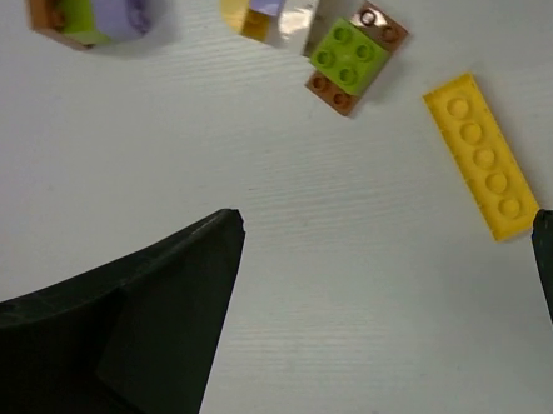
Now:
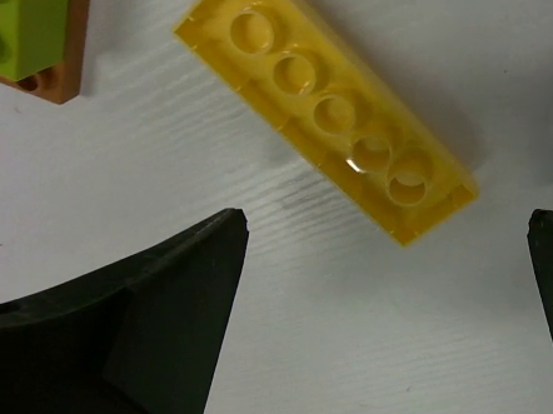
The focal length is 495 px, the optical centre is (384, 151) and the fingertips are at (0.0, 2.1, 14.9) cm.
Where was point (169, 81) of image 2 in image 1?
[398, 122]
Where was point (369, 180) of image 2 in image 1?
[489, 199]
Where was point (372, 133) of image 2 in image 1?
[497, 174]
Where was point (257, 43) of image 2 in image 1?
[456, 113]
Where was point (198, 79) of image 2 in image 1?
[414, 125]
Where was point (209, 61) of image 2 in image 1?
[432, 113]
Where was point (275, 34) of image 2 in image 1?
[467, 112]
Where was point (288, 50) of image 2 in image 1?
[470, 120]
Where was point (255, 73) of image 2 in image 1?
[450, 127]
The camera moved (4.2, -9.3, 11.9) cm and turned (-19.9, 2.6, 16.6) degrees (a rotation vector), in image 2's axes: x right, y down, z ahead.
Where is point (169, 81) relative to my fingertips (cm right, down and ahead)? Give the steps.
Same point in image 1: (398, 122)
Lens distortion: small
Corrected for the turn = (398, 122) rotated by (19.9, -2.6, -16.6) degrees = (340, -59)
Parallax in x = 340 - 169 = 171 px
Pixels from centre = 340 - 384 = -44 px
Depth = (focal length · move right - pixels from centre · move ahead) / parallax = (495 · 4.2 - (-44) · 11.9) / 171 = (2079 - (-523.6)) / 171 = 2602.6 / 171 = 15.2 cm
Right of the camera = (x - centre x) · depth / focal length = (169 - 384) · 15.2 / 495 = -6.6 cm
Down from the camera = (y - centre y) · depth / focal length = (81 - 151) · 15.2 / 495 = -2.1 cm
From the fingertips = (right, down, depth) - fingertips = (-6.6, -2.1, 15.2) - (0.0, 2.1, 14.9) = (-6.6, -4.2, 0.3) cm
Would the fingertips close on that exact spot? no
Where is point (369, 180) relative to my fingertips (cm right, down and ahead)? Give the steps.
Same point in image 1: (489, 199)
Lens distortion: small
Corrected for the turn = (489, 199) rotated by (19.9, -2.6, -16.6) degrees = (453, -3)
Parallax in y = -3 - 180 = -183 px
Pixels from centre = -3 - 151 = -154 px
Depth = (focal length · move down - pixels from centre · move ahead) / parallax = (495 · (-9.3) - (-154) · 11.9) / (-183) = (-4603.5 - (-1832.6)) / (-183) = -2770.9 / (-183) = 15.1 cm
Right of the camera = (x - centre x) · depth / focal length = (369 - 384) · 15.1 / 495 = -0.5 cm
Down from the camera = (y - centre y) · depth / focal length = (180 - 151) · 15.1 / 495 = 0.9 cm
From the fingertips = (right, down, depth) - fingertips = (-0.5, 0.9, 15.1) - (0.0, 2.1, 14.9) = (-0.5, -1.2, 0.2) cm
Would the fingertips close on that exact spot? maybe
